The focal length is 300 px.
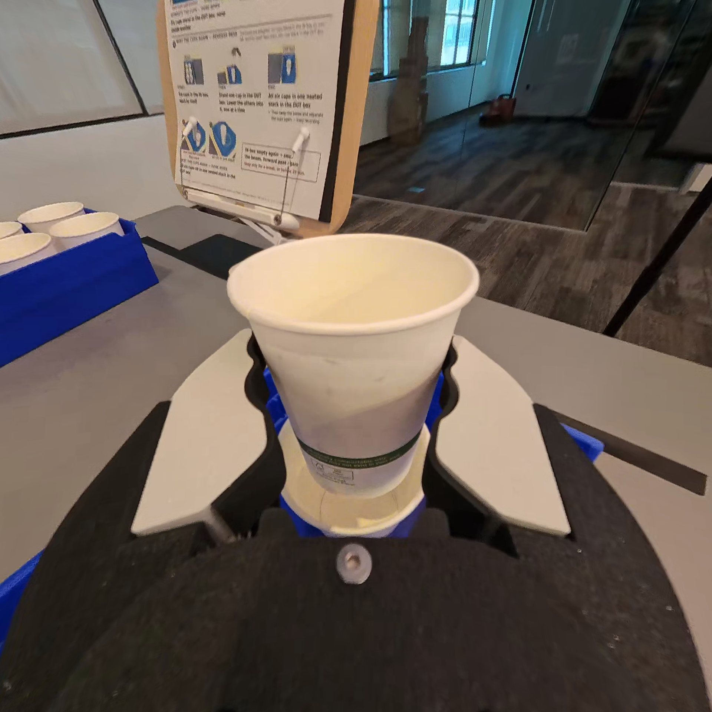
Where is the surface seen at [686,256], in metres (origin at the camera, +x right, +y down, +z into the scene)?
(2.045, -0.617, 1.845)

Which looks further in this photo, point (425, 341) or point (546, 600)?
point (425, 341)

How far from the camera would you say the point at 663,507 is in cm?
23.9

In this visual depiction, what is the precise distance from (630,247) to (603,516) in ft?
8.858

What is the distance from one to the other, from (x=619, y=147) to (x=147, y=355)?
538.8 cm

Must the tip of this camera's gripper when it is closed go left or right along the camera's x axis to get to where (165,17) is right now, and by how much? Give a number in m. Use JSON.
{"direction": "left", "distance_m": 0.234}

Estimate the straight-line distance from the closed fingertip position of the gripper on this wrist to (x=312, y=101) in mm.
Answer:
288

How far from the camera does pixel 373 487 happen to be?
14.2 centimetres

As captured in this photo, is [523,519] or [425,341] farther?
[425,341]

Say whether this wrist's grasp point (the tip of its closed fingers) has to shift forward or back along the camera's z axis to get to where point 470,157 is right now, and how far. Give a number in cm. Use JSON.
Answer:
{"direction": "forward", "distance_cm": 368.9}

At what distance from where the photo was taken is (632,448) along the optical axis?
27.4 cm

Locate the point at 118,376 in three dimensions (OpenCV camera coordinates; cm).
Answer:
(-29.9, 2.5, 37.6)

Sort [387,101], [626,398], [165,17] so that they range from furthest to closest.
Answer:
[387,101] → [165,17] → [626,398]

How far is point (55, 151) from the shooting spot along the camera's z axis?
206.7 centimetres

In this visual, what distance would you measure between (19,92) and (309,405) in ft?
10.623

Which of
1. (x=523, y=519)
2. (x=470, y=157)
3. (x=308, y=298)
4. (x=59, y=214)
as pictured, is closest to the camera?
(x=523, y=519)

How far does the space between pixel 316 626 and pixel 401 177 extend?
4.010 meters

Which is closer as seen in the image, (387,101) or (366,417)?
(366,417)

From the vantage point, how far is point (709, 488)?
0.247 metres

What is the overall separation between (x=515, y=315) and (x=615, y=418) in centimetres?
17.2

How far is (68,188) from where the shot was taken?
217.7 centimetres

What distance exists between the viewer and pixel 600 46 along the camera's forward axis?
4020 millimetres

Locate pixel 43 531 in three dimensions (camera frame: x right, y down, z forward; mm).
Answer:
(-263, 148, 251)

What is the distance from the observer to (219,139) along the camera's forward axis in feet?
1.245

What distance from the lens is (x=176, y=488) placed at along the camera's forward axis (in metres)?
0.063

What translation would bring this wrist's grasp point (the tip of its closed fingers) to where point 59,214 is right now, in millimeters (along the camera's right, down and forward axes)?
(-506, -232, 368)

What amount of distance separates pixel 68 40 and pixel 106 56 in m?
0.207
